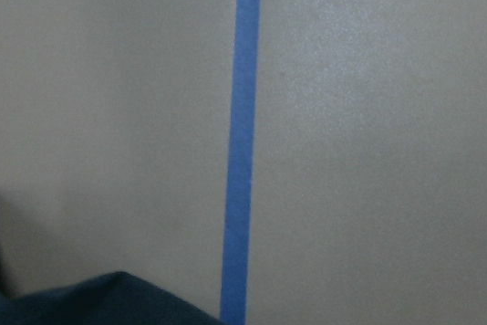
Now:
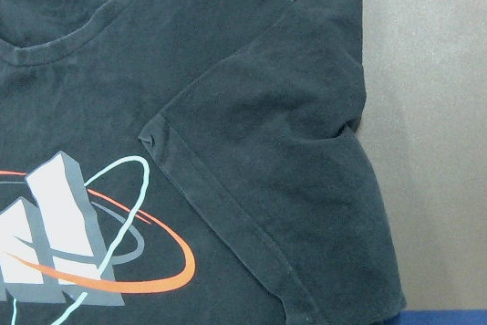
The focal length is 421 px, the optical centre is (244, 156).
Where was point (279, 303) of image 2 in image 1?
out of view
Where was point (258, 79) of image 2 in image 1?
out of view
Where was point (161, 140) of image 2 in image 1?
out of view
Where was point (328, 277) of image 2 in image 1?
out of view
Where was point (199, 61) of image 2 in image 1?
out of view
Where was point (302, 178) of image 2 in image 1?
out of view
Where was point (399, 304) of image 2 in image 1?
out of view
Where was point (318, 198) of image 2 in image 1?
out of view
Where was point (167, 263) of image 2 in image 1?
out of view
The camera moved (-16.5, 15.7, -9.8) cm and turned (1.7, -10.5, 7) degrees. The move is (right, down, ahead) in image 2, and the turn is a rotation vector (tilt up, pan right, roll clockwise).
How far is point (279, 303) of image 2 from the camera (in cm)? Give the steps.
Match in image 1: out of view, so can't triangulate
Depth by eye ~ 26.2 cm
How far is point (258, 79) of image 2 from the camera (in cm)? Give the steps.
Match in image 1: out of view, so can't triangulate
Depth by eye ~ 28.4 cm
